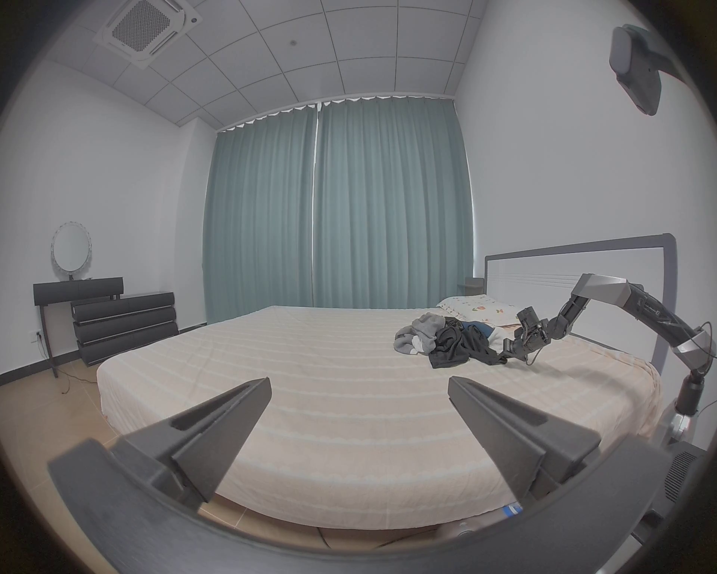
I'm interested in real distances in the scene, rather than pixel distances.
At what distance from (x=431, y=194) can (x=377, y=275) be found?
1.034 metres

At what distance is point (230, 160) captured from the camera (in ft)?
6.754

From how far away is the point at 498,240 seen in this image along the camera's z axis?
1351 mm

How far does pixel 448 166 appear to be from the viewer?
1.779m

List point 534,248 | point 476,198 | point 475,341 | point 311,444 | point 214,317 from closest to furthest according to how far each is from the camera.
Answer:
1. point 311,444
2. point 475,341
3. point 534,248
4. point 476,198
5. point 214,317

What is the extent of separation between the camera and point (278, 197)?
6.604ft

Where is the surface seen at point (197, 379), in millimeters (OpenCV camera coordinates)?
(-484, 281, 448)

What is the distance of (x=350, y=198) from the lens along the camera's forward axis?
6.317 feet

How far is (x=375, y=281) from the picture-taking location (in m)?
1.965

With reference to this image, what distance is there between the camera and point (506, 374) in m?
0.480

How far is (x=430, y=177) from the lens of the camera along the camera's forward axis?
5.953 ft

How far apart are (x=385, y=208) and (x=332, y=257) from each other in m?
0.747

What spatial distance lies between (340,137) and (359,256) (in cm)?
141.5

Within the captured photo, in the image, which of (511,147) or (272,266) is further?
(272,266)

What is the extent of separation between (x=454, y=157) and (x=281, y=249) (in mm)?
2185

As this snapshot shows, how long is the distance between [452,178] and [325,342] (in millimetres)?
2059

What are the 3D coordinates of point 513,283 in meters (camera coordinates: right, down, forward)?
(1.093, -0.020, 1.126)

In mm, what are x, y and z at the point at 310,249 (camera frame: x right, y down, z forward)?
(-494, -401, 2014)

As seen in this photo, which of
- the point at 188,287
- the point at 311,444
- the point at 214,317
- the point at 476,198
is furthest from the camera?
the point at 214,317

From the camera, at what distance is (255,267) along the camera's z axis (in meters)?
2.109

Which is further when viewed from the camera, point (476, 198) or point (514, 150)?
point (476, 198)

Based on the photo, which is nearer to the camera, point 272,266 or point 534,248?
point 534,248

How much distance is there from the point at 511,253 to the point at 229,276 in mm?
2906
